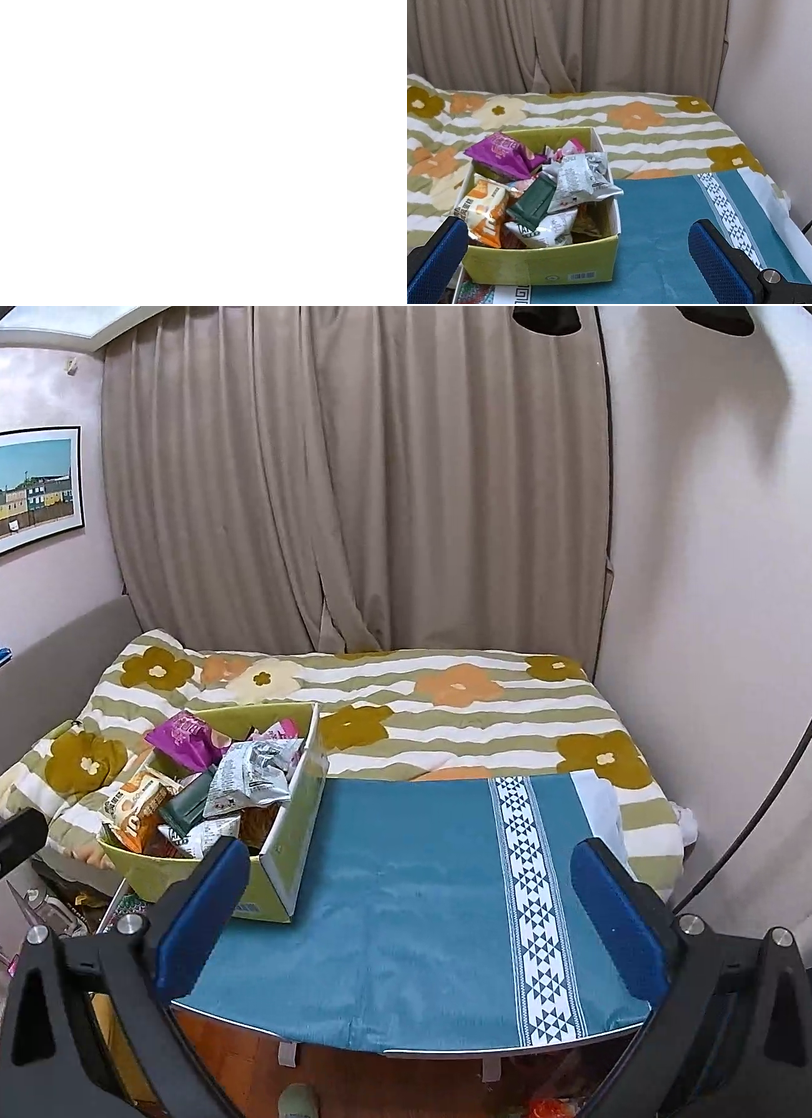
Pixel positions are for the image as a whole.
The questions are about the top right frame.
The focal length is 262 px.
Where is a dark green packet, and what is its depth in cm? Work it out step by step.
Location: (535, 202)
Opposite edges: (524, 191), (547, 212)
Apparent size = sqrt((547 - 524)**2 + (212 - 191)**2) = 31 px
Physical size ~ 5.2 cm
Distance from the camera = focal length * physical size / apparent size = 262 * 5.2 / 31 = 43.9 cm
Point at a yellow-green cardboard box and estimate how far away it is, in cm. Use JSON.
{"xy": [546, 264], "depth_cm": 36.6}
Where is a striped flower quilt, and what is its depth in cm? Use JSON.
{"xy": [622, 123], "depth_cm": 130.3}
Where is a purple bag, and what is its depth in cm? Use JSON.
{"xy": [503, 155], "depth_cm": 48.7}
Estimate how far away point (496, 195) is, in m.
0.39
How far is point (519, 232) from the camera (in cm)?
39.3
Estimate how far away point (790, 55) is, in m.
0.85
